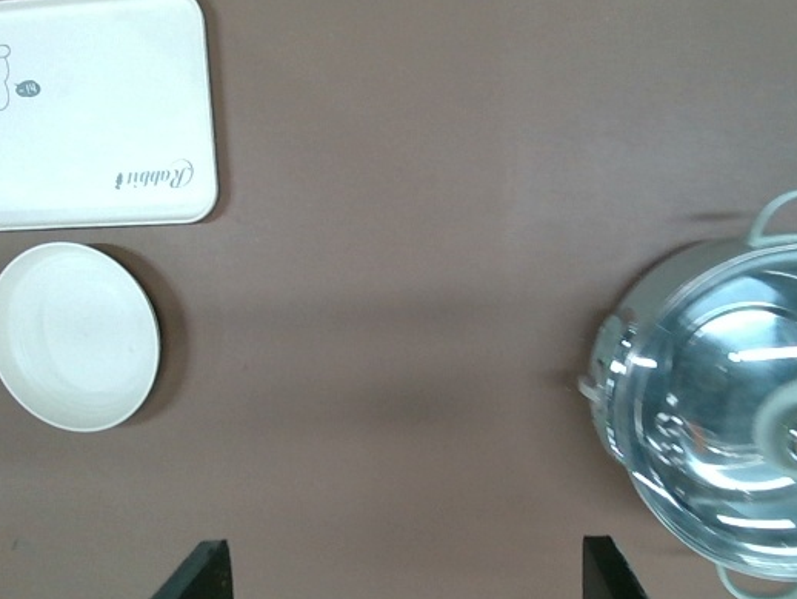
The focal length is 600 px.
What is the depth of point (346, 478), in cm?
62.1
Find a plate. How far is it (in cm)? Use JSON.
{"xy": [70, 334], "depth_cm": 64.1}
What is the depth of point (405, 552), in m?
0.625
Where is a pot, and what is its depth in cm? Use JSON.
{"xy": [782, 407], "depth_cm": 38.2}
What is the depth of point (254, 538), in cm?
65.1
